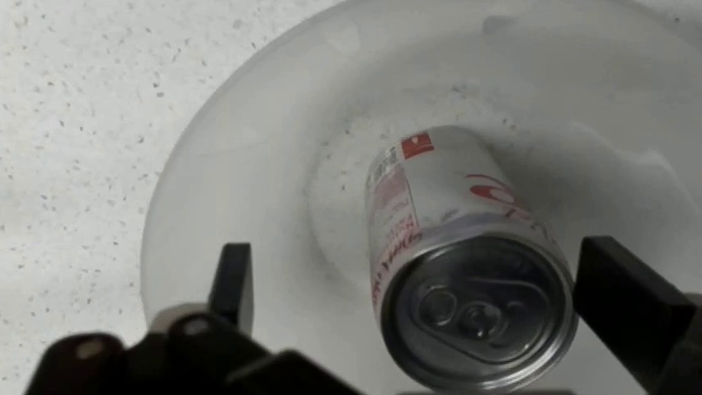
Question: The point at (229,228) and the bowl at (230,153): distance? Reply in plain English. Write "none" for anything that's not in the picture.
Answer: 3.4 centimeters or so.

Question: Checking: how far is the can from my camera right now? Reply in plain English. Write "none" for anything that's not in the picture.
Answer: 19.7 centimeters or so.

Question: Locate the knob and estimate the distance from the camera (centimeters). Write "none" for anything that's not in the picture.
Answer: none

